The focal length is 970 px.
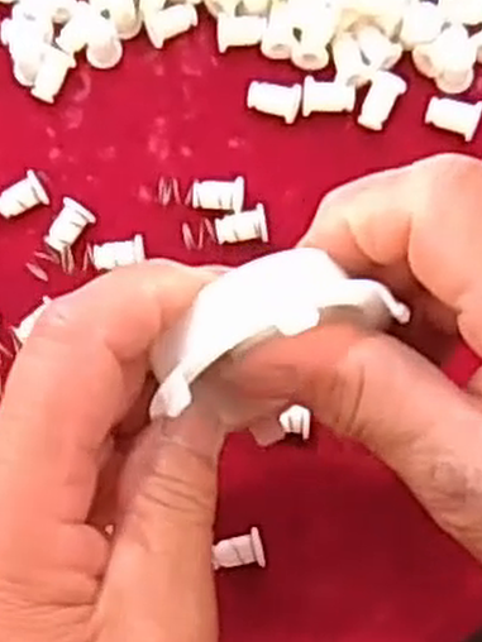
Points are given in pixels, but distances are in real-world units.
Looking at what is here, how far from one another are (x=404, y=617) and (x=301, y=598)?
30 mm

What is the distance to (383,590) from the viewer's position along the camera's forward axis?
286mm

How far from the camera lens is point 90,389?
18.3 cm

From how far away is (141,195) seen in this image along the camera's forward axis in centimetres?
31.4

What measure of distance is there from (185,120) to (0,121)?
0.061 meters

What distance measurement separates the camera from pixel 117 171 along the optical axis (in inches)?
12.50

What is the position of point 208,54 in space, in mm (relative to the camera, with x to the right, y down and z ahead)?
(-12, -86, 327)

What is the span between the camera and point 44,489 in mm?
177

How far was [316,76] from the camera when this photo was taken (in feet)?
1.053

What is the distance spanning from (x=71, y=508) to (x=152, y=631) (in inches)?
1.15

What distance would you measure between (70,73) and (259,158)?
70 millimetres

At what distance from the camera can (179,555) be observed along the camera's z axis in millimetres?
193

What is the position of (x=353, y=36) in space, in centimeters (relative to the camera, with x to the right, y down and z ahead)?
(3.5, -8.9, 32.2)

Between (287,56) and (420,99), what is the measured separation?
0.044m

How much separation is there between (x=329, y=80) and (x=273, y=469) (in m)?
0.125

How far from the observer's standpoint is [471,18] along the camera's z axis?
0.323m

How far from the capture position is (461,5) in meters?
0.323

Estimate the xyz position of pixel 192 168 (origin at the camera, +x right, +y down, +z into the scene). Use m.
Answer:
(-0.016, -0.048, 0.318)
